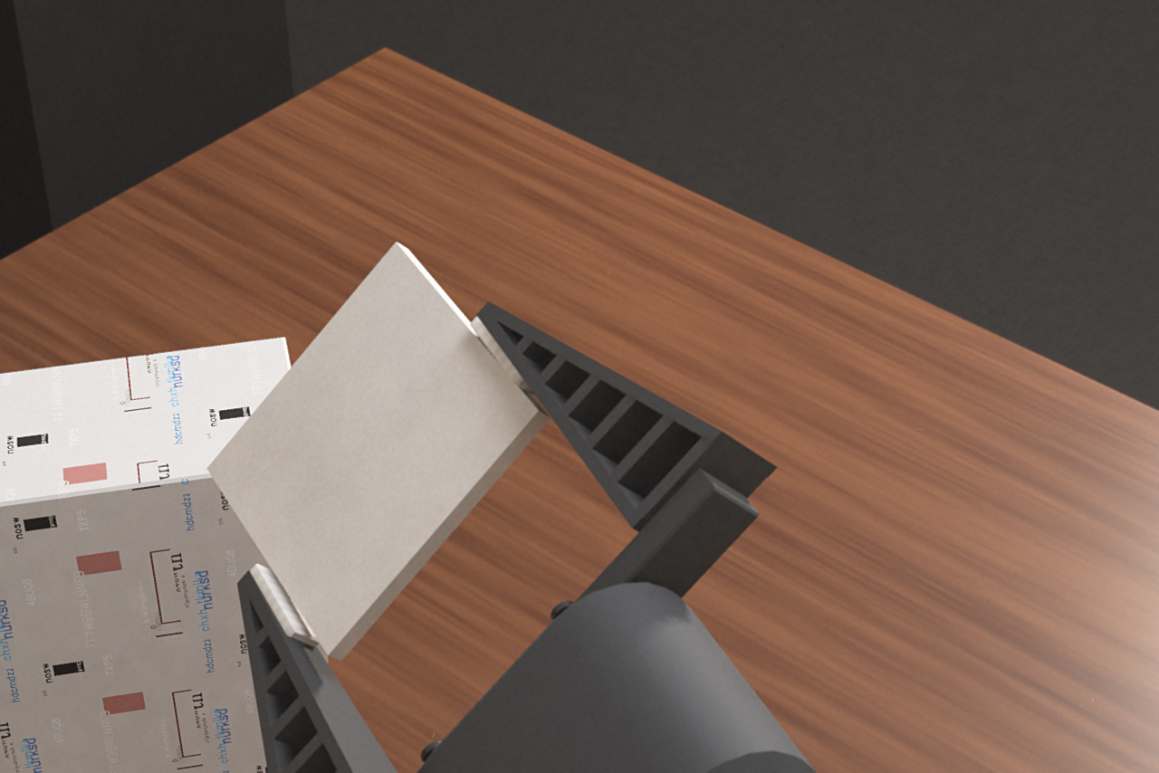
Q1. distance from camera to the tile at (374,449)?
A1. 0.46 m

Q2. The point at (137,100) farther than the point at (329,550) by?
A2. 1.68 m

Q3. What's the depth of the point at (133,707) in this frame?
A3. 0.63 m

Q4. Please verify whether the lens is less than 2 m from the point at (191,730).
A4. yep

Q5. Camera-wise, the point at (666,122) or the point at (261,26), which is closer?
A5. the point at (261,26)

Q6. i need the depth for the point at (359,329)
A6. 0.48 m

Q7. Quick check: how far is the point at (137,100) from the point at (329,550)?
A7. 1.75 m

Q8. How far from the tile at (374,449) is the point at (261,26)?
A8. 1.82 m

